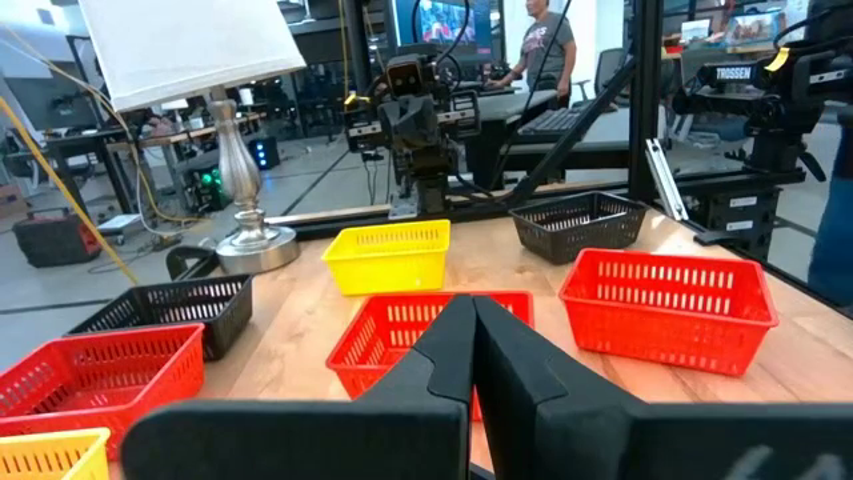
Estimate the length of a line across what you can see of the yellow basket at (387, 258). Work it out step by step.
Physical size ≈ 14.0 cm
Edges: (327, 262), (445, 254)
Apparent size = √((445 − 327)² + (262 − 254)²) = 118 px
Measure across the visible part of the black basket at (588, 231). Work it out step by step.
Physical size ≈ 16.3 cm
Edges: (520, 240), (643, 212)
Apparent size = √((643 − 520)² + (240 − 212)²) = 126 px
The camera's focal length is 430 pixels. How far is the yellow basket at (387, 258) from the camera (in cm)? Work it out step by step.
Distance = focal length × physical size ÷ apparent size = 430 × 14.0 ÷ 118 = 51.0 cm
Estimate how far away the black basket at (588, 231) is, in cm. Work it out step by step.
Distance = focal length × physical size ÷ apparent size = 430 × 16.3 ÷ 126 = 55.6 cm
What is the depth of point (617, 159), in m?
0.92
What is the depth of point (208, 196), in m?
3.84
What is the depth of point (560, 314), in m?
0.44
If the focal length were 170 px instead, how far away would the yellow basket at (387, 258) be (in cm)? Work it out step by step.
Distance = focal length × physical size ÷ apparent size = 170 × 14.0 ÷ 118 = 20.2 cm
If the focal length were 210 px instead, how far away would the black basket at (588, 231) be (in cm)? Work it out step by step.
Distance = focal length × physical size ÷ apparent size = 210 × 16.3 ÷ 126 = 27.2 cm
